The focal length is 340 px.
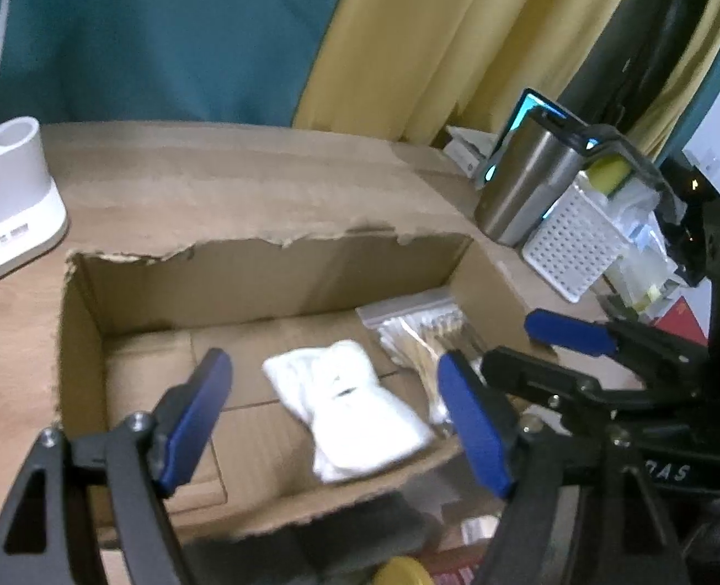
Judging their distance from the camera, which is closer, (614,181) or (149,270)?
(149,270)

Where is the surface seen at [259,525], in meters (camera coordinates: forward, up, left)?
(0.088, -0.077, 0.031)

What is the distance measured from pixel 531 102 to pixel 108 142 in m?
0.553

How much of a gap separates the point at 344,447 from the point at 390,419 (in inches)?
0.94

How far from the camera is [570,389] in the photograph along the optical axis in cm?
11.1

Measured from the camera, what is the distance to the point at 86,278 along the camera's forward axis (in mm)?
121

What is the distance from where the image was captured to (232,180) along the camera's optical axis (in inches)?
11.42

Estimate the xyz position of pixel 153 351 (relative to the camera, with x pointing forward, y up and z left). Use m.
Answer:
(0.164, -0.035, 0.115)

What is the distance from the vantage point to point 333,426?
0.147 metres

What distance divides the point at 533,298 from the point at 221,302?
32.2cm

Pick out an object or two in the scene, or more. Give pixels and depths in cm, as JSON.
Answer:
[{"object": "white cloth", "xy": [351, 409], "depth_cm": 15.5}]

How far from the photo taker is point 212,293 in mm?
169

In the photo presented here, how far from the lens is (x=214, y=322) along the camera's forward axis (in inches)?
7.37

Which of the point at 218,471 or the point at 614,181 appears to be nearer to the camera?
the point at 218,471

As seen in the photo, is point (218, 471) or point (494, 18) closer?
point (218, 471)

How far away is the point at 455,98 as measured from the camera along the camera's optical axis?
1.542 ft

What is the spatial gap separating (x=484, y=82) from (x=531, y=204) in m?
0.292

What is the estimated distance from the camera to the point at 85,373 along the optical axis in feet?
0.374
